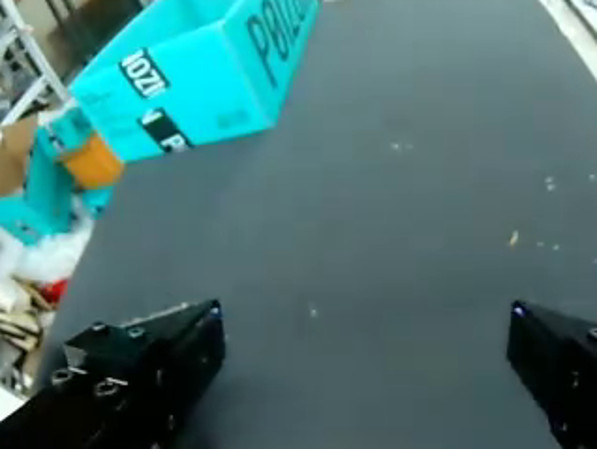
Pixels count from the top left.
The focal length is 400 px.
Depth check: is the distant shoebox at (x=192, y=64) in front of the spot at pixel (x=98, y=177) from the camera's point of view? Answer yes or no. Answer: Yes
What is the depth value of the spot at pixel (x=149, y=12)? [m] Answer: About 0.640 m
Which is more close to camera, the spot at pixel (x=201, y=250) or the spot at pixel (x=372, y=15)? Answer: The spot at pixel (x=201, y=250)
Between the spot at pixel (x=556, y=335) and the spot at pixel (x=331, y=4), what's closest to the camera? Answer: The spot at pixel (x=556, y=335)
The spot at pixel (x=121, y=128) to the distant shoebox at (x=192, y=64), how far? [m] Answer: About 0.180 m
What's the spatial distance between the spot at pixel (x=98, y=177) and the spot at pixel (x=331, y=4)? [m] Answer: About 1.353 m
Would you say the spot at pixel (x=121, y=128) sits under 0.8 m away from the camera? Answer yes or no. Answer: Yes
